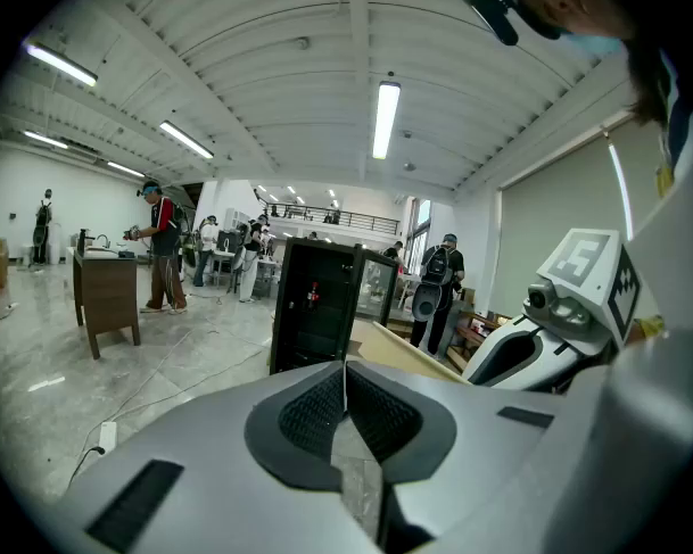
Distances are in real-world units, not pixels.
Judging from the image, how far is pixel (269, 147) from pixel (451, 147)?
My estimate is 2.93 m.
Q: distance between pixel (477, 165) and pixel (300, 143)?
My estimate is 2.79 m.
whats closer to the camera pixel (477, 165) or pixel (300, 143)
Pixel (477, 165) is closer.
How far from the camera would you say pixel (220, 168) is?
Maybe 3.31 m.
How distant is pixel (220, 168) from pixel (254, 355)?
Somewhere around 4.58 m.
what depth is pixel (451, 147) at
It's about 1.78 m away.
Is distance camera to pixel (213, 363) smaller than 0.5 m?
nope
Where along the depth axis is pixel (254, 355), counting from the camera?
Close to 1.32 m.
